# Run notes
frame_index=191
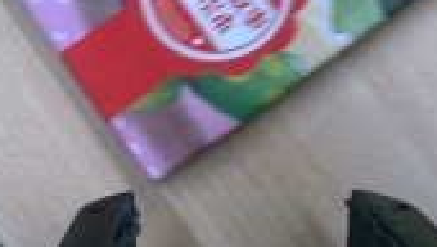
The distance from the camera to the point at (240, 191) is 11.8 centimeters.
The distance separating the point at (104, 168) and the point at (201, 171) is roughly 2.1 centimeters.
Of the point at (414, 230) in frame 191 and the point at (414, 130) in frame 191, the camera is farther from the point at (414, 130) in frame 191.
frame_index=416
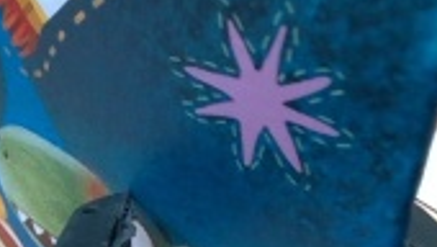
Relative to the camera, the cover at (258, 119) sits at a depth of 7.1 centimeters.
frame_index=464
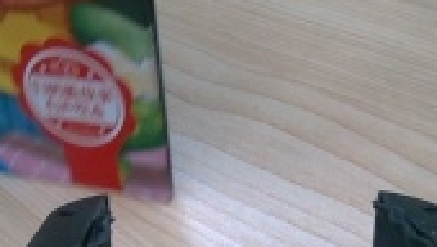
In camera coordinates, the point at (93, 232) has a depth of 8.6 centimeters.
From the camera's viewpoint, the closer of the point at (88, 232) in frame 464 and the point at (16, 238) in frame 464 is the point at (88, 232) in frame 464.
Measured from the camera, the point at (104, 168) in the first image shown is 11.9 centimeters away.
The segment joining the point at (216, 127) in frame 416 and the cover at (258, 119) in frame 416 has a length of 0.7 centimeters.
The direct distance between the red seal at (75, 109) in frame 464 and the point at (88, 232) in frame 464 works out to 8.6 centimeters.
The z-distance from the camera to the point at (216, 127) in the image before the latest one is 7.6 centimeters.
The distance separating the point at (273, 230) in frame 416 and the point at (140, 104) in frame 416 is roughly 2.7 centimeters.
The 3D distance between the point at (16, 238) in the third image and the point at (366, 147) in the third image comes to 11.5 centimeters.
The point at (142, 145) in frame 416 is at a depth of 8.7 centimeters.
